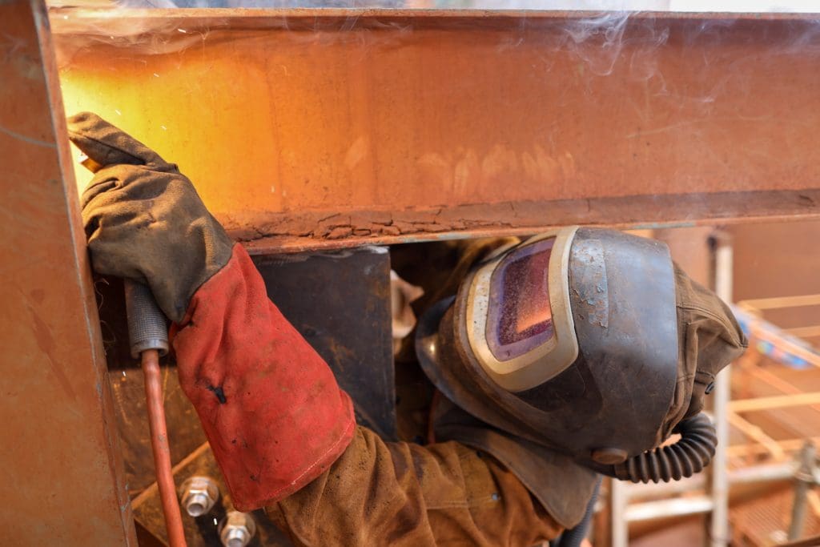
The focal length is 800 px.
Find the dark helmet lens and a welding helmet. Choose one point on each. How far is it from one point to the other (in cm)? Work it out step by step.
Dark helmet lens: pixel (520, 302), depth ≈ 81.4 cm
Welding helmet: pixel (585, 349), depth ≈ 74.7 cm
Offset across the image ≈ 6.7 cm
Depth offset = 81.4 - 74.7 = 6.7 cm
Straight-line distance = sqrt(offset across the image^2 + depth offset^2) = sqrt(6.7^2 + 6.7^2) = 9.5 cm
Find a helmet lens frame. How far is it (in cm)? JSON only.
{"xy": [522, 311], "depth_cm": 80.5}
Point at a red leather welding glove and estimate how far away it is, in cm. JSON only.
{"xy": [212, 322], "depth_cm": 67.5}
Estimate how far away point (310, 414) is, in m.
0.72
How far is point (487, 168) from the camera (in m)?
0.89
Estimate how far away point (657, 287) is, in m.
0.77
